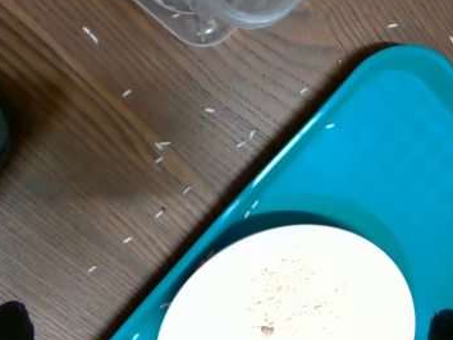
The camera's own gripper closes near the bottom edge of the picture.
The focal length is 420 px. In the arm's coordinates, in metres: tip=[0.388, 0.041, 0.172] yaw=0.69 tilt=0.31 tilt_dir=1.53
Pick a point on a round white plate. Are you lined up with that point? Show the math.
Round white plate: at (288, 330)
Where the gripper would land: (171, 170)
Gap right in the image ≈ 0.080 m
Gap up in the image ≈ -0.118 m
Image right, in the arm's axes = (cos(yaw), sin(yaw)) = (cos(0.69), sin(0.69)) = (0.771, 0.637)
Image up, in the arm's axes = (-sin(yaw), cos(yaw)) = (-0.637, 0.771)
Move = gap right * image right + gap up * image up = 0.080 * (0.771, 0.637) + (-0.118) * (-0.637, 0.771) = (0.137, -0.040) m
Goal = tip + move = (0.388, 0.041) + (0.137, -0.040) = (0.525, 0.001) m
Length of the move = sqrt(0.137^2 + (-0.040)^2) = 0.143 m
Lined up (within 0.02 m)? 0.143 >= 0.02, so no
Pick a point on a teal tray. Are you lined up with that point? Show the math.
Teal tray: at (402, 169)
Where the gripper would land: (171, 170)
Gap right in the image ≈ 0.162 m
Gap up in the image ≈ -0.003 m
Image right, in the arm's axes = (cos(yaw), sin(yaw)) = (cos(0.69), sin(0.69)) = (0.771, 0.637)
Image up, in the arm's axes = (-sin(yaw), cos(yaw)) = (-0.637, 0.771)
Move = gap right * image right + gap up * image up = 0.162 * (0.771, 0.637) + (-0.003) * (-0.637, 0.771) = (0.127, 0.101) m
Goal = tip + move = (0.388, 0.041) + (0.127, 0.101) = (0.515, 0.142) m
Length of the move = sqrt(0.127^2 + 0.101^2) = 0.162 m
Lined up (within 0.02 m)? 0.162 >= 0.02, so no
